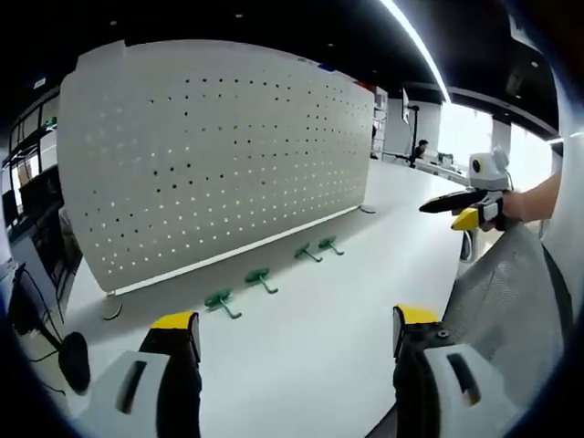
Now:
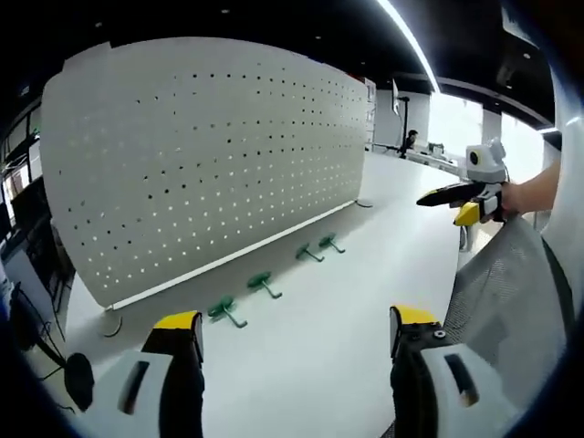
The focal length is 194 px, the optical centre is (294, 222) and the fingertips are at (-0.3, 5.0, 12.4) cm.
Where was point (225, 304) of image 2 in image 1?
[222, 296]
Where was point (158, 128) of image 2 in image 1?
[169, 127]
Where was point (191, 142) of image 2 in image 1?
[199, 143]
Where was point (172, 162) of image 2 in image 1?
[180, 160]
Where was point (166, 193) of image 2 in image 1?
[173, 188]
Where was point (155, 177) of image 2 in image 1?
[164, 173]
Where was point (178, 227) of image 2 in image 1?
[183, 220]
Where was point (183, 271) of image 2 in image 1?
[185, 263]
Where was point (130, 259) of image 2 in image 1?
[136, 247]
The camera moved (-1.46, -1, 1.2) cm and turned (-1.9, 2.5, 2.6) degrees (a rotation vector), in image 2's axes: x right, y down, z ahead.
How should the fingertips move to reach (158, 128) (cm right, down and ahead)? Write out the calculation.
In image 1: (169, 127)
Lens distortion: too large to triangulate
Depth ≈ 17.7 cm
Right of the camera ≈ -17.2 cm
Down from the camera ≈ -12.0 cm
From the fingertips = (right, down, depth) − fingertips = (-17.2, -12.0, 17.7) − (-0.3, 5.0, 12.4) = (-16.9, -17.0, 5.3) cm
Between the fingers? no
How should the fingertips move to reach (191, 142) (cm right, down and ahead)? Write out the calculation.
In image 1: (199, 143)
Lens distortion: too large to triangulate
Depth ≈ 21.8 cm
Right of the camera ≈ -14.0 cm
Down from the camera ≈ -10.8 cm
From the fingertips = (right, down, depth) − fingertips = (-14.0, -10.8, 21.8) − (-0.3, 5.0, 12.4) = (-13.7, -15.8, 9.4) cm
Between the fingers? no
